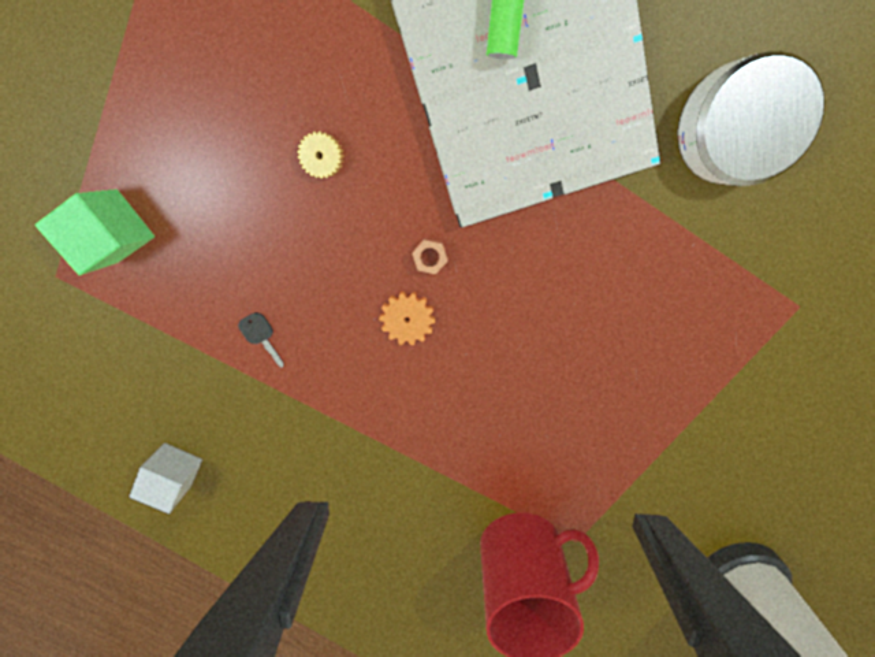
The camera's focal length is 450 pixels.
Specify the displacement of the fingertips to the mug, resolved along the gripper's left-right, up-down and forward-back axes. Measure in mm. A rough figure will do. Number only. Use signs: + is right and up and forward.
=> [67, -270, 212]
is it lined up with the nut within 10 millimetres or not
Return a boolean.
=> False
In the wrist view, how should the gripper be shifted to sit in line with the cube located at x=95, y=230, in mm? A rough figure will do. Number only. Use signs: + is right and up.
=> [-278, 33]
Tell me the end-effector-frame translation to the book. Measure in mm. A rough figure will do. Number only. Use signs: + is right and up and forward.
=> [48, 124, 272]
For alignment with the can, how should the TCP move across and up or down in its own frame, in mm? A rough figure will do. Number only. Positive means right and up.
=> [197, 110]
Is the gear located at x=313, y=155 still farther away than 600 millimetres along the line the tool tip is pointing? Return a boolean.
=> False
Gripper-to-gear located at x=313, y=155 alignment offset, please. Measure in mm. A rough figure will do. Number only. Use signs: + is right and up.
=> [-115, 86]
